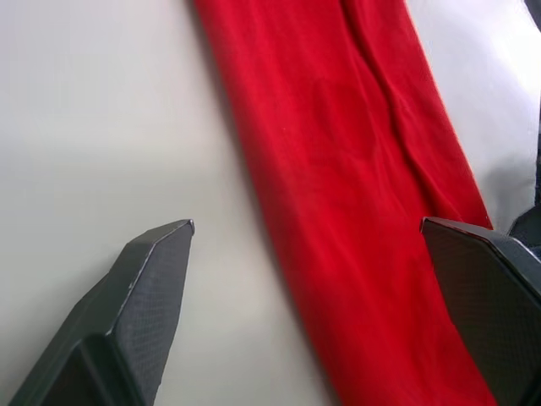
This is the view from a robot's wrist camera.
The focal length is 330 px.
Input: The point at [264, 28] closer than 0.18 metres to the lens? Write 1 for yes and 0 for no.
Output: 1
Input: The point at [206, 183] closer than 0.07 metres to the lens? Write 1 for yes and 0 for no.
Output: 0
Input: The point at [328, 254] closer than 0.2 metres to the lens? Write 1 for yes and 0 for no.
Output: 1
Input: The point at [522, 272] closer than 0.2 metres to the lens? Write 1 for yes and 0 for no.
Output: 1
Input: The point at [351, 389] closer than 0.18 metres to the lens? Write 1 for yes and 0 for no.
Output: 1
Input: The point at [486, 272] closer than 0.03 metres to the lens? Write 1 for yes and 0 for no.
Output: 0
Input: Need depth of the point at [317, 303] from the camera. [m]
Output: 0.108 metres
